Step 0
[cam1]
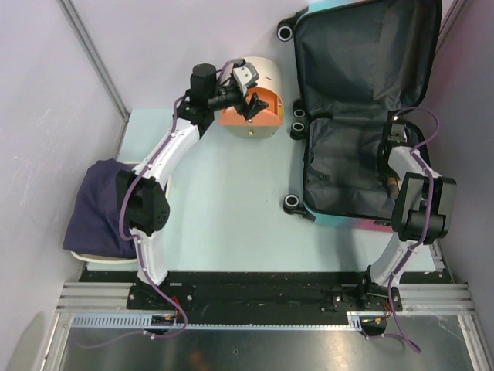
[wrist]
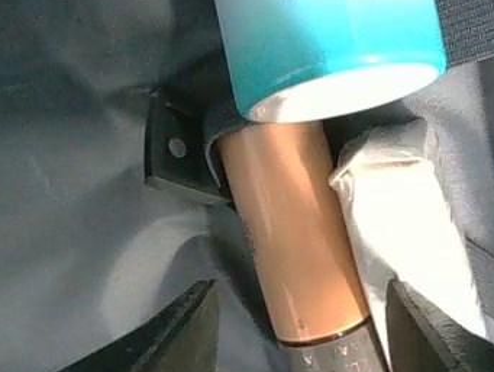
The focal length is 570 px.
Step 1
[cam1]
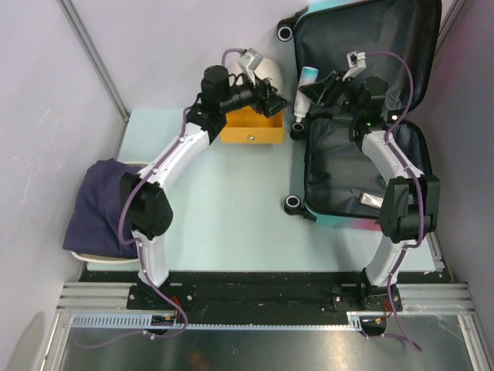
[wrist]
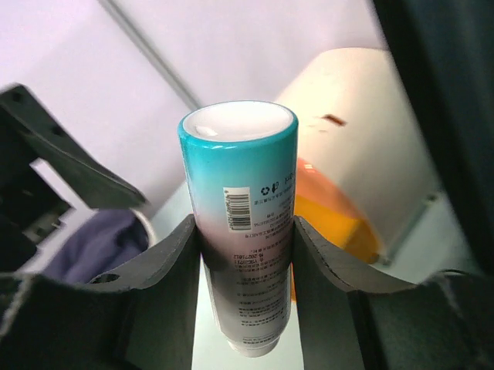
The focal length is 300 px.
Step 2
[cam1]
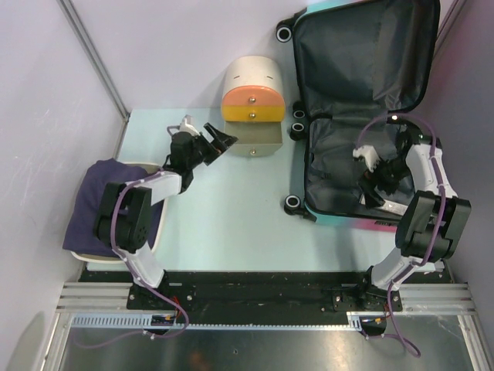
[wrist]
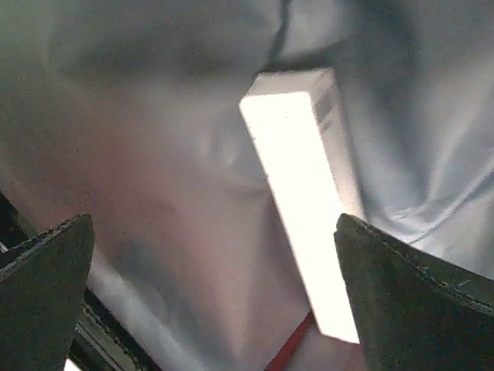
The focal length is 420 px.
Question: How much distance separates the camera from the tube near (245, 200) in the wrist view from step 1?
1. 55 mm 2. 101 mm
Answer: 2. 101 mm

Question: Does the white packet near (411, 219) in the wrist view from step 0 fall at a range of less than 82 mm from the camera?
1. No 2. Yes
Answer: 1. No

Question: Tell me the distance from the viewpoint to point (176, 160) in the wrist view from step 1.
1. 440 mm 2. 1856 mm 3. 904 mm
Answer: 3. 904 mm

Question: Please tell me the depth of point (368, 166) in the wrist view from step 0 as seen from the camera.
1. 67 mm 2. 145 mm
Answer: 2. 145 mm

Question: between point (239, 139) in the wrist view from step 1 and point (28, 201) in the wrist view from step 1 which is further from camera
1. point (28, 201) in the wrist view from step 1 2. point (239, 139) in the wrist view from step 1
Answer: 1. point (28, 201) in the wrist view from step 1

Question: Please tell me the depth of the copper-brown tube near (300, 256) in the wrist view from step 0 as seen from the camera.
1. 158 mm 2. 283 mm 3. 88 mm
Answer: 1. 158 mm

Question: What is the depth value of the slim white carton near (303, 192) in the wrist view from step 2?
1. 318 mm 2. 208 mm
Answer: 2. 208 mm

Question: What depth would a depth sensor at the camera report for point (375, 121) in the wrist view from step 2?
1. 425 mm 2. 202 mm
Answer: 2. 202 mm

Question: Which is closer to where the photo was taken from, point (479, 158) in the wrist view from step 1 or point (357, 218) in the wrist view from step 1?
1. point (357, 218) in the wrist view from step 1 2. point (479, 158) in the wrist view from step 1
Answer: 2. point (479, 158) in the wrist view from step 1

